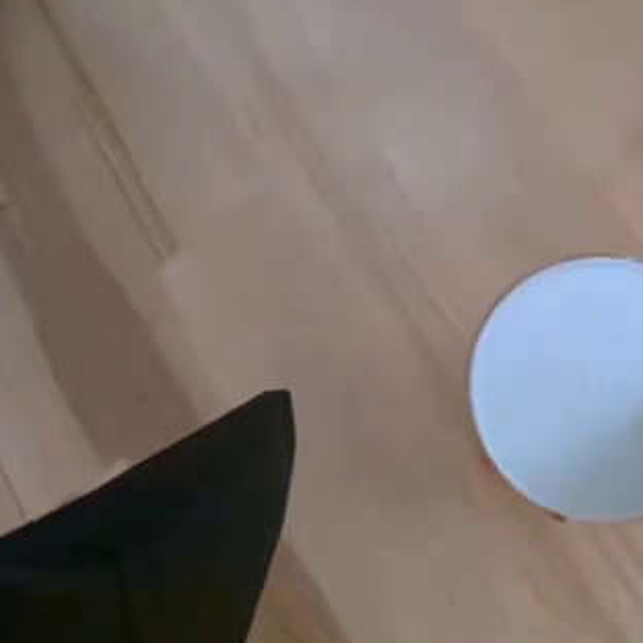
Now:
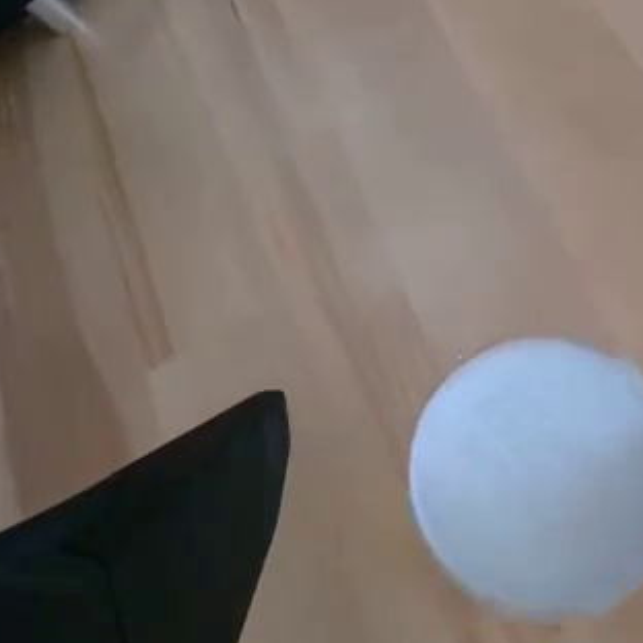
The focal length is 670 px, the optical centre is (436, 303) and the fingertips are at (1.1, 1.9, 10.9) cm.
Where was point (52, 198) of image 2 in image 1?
[36, 124]
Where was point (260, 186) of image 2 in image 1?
[232, 80]
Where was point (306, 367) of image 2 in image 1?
[307, 248]
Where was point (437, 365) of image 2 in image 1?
[441, 246]
